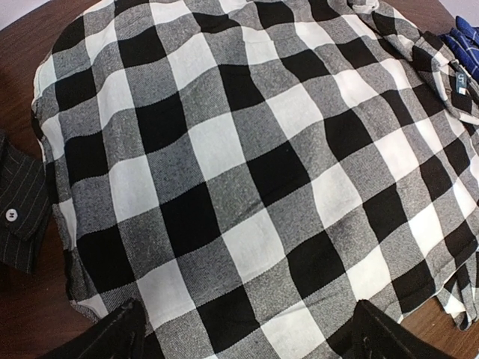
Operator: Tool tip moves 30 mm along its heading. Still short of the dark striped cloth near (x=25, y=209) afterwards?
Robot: yes
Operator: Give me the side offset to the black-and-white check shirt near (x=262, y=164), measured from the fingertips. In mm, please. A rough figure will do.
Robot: right by 10
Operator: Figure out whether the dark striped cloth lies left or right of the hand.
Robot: left
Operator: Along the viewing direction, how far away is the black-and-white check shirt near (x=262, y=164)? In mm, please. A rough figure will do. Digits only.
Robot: 191
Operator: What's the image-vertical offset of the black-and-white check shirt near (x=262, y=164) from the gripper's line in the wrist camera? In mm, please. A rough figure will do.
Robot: up by 24
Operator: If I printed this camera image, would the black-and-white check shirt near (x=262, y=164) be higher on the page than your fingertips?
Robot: yes
